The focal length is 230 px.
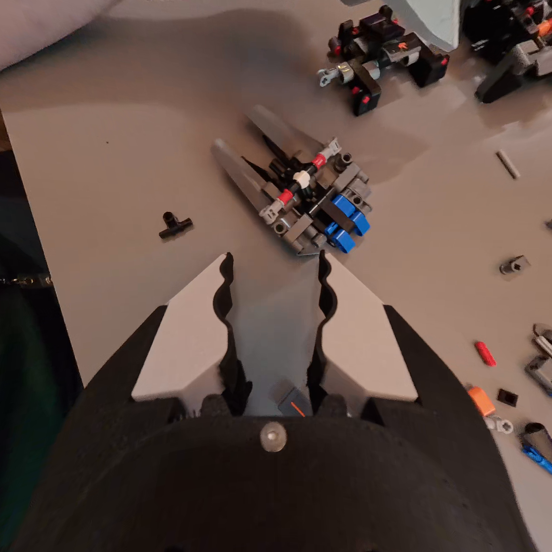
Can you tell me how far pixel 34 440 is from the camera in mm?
156

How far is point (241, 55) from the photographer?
0.187 meters

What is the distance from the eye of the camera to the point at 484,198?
0.167 meters

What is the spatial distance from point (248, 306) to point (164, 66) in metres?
0.204

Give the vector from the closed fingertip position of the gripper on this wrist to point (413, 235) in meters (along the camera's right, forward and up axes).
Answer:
(0.097, 0.012, 0.014)

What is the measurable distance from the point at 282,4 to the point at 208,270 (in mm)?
242

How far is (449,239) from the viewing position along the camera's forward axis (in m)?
0.163

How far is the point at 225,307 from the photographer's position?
10.5 centimetres

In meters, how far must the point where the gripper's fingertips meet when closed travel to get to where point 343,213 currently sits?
0.050

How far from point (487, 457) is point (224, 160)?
0.594 ft

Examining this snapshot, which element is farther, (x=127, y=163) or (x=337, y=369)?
(x=127, y=163)

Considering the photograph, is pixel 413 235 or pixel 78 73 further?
pixel 78 73

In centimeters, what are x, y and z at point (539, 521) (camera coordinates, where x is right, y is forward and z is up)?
(15.5, 13.6, -14.4)

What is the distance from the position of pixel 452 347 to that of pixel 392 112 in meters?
0.177

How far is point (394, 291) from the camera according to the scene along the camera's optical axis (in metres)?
0.158

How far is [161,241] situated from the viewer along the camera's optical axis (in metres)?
0.165

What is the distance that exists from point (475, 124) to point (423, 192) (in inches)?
2.74

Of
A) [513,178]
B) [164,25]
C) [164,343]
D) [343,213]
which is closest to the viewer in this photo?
[164,343]

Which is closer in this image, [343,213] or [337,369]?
[337,369]

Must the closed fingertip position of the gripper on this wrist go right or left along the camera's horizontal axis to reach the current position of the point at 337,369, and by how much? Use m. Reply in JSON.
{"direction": "right", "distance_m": 0.018}

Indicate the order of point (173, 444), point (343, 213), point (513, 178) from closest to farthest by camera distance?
1. point (173, 444)
2. point (343, 213)
3. point (513, 178)

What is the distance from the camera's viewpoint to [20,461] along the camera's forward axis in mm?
151

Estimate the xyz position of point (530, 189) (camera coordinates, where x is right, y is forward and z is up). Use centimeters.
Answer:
(18.4, 16.8, 6.3)

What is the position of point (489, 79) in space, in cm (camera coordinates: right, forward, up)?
(15.4, 16.7, 14.2)

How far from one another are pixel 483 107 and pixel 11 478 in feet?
1.373

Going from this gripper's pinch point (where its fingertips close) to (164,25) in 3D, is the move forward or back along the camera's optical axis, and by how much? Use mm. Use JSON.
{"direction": "forward", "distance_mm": 39}

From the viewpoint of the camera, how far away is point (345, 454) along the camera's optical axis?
0.154 ft
